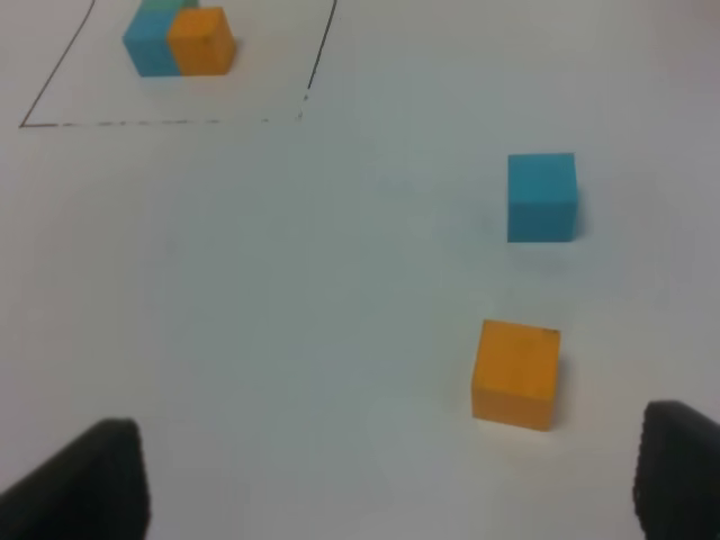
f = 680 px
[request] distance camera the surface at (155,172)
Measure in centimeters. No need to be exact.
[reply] 54 centimeters.
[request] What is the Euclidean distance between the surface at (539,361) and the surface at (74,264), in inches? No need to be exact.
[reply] 13 inches.
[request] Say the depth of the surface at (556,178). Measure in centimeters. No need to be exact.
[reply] 42 centimeters.
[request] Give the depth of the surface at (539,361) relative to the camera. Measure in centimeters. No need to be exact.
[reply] 35 centimeters.
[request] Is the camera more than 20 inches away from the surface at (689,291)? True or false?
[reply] False.
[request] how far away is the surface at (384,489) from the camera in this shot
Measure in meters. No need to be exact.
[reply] 0.36 meters.
